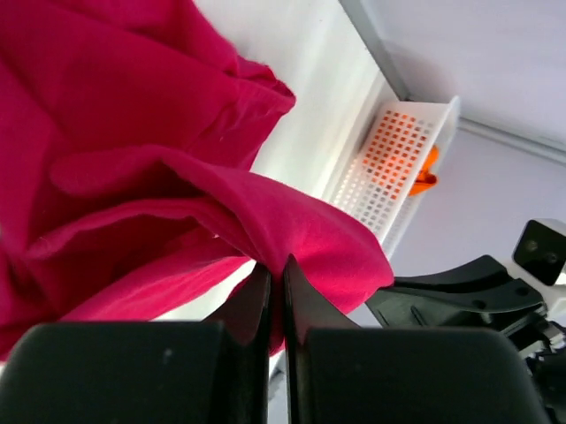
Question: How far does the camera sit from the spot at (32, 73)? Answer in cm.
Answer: 15.2 cm

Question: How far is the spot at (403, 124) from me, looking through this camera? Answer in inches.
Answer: 20.3 in

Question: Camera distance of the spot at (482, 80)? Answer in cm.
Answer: 44.8 cm

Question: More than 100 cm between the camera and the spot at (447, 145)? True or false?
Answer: false

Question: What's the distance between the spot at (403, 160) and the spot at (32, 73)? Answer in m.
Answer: 0.459 m

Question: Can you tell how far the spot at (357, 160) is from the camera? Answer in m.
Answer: 0.563 m

